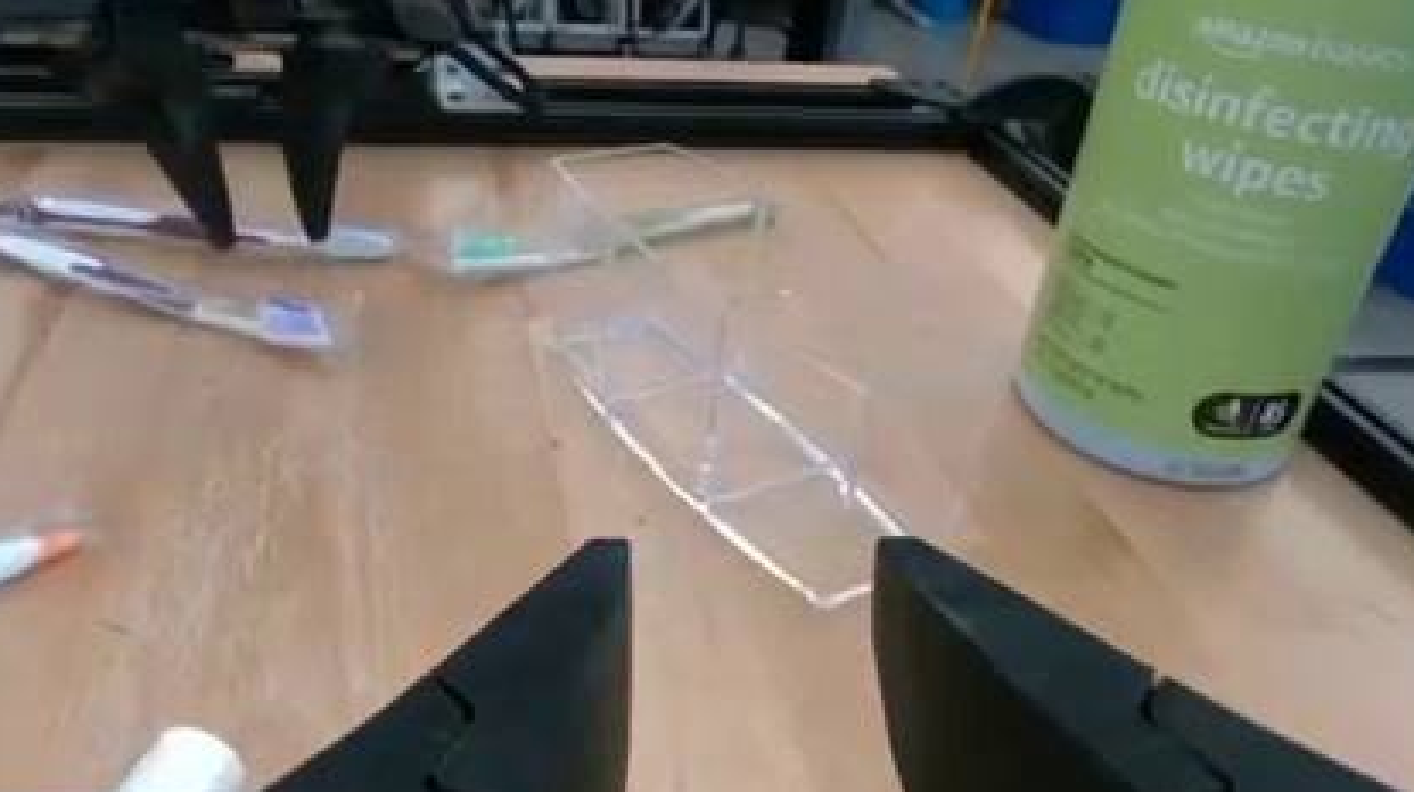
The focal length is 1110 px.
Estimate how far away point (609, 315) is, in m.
0.481
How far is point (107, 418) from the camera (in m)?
0.385
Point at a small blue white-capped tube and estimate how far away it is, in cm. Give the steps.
Location: (186, 773)
Edges: (134, 766), (244, 766)
Apparent size = 244 - 134 = 110 px
Physical size ≈ 2.3 cm
Distance from the camera = focal length × physical size / apparent size = 1110 × 2.3 / 110 = 23.2 cm
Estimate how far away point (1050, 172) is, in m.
0.634
